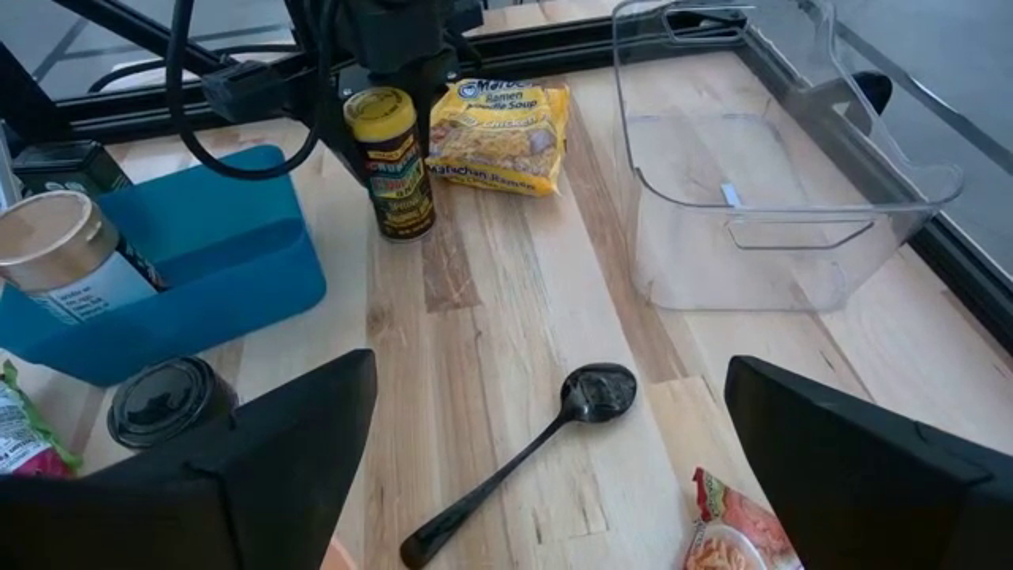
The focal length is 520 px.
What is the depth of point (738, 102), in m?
0.509
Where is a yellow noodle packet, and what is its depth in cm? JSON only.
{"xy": [499, 135], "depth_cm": 42.6}
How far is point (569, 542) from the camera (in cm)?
27.1
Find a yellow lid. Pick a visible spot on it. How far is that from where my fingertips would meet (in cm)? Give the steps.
Where the fingertips would meet: pixel (557, 376), depth ≈ 10.9 cm
Yellow lid: pixel (380, 116), depth ≈ 33.6 cm
Ahead = object depth - fingertip depth = 33.6 - 10.9 = 22.7 cm
Right of the fingertips ≈ -9.3 cm
Down from the fingertips ≈ -13.1 cm
Distance = sqrt(ahead^2 + right^2 + down^2) = sqrt(22.7^2 + (-9.3)^2 + (-13.1)^2) = 27.8 cm
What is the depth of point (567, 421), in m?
0.305
